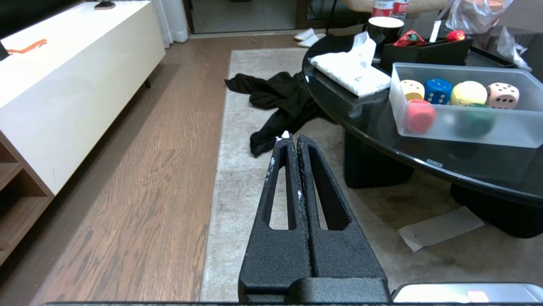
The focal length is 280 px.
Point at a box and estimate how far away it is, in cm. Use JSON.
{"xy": [513, 126], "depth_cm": 46.9}
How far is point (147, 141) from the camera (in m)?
1.22
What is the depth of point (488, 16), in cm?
88.0
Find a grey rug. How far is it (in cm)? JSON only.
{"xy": [483, 256], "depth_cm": 76.8}
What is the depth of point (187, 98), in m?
1.49
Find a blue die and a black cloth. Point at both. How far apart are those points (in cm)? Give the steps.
Blue die: pixel (438, 87), depth ≈ 55.9 cm
Black cloth: pixel (281, 92), depth ≈ 141.0 cm
Difference across the image ≈ 34.0 cm
Depth difference = 141.0 - 55.9 = 85.1 cm
Straight-line distance = √(difference across the image² + depth difference²) = √(34.0² + 85.1²) = 91.6 cm
